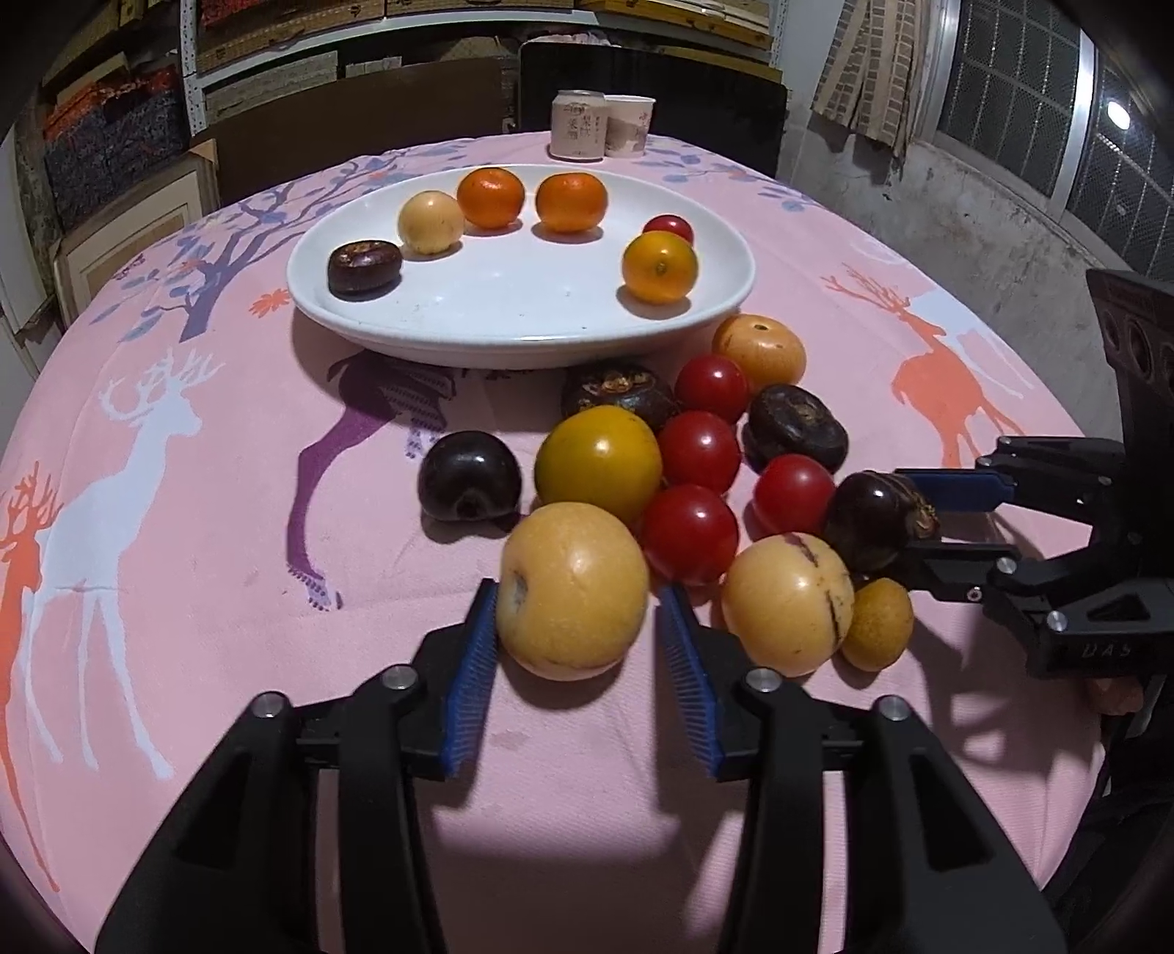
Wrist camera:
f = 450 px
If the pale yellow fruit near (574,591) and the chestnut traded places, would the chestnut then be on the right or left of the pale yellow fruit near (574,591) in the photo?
right

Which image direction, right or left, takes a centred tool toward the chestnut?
left

